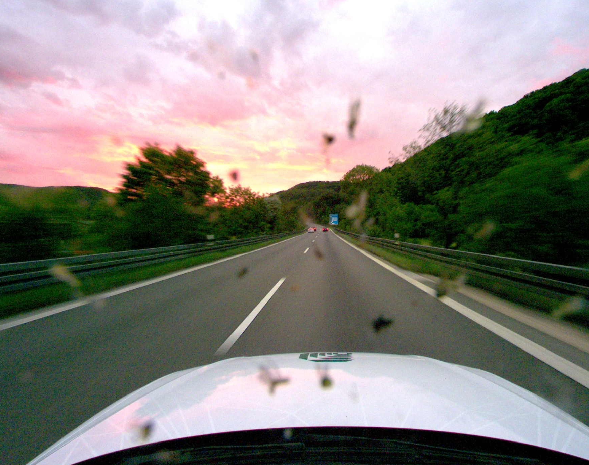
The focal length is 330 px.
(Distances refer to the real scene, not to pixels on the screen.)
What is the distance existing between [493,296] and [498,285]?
0.82 meters

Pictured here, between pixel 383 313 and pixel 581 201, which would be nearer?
pixel 383 313

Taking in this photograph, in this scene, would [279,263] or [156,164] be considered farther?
[156,164]

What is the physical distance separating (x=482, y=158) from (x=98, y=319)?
1207 inches

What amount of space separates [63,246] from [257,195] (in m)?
44.1

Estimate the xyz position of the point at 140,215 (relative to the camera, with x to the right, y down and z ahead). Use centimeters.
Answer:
(-824, -90, 1834)

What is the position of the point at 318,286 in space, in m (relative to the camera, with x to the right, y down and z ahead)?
(0.68, 1.46, 8.87)

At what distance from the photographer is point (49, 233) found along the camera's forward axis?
1237 cm

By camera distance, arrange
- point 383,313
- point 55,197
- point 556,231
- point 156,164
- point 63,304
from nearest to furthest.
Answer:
point 383,313 → point 63,304 → point 55,197 → point 556,231 → point 156,164

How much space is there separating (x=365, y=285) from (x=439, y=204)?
29.6 m

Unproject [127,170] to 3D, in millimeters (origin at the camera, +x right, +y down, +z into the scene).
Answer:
(-13738, -5084, 28251)

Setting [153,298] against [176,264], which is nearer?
[153,298]

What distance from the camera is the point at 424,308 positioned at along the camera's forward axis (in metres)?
6.13

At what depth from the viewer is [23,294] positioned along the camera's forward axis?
23.0 ft

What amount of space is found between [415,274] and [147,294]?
8.40 m

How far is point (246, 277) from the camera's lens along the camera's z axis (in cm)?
1112

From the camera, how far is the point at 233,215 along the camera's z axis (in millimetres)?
56027

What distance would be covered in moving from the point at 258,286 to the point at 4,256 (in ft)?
23.5

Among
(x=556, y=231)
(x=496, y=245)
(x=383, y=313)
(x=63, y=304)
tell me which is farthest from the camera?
(x=496, y=245)

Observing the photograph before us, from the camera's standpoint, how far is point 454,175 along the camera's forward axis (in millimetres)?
30457

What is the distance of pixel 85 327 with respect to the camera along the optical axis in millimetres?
5627

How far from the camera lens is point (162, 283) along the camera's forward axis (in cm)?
1007

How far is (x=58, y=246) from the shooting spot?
39.6 ft
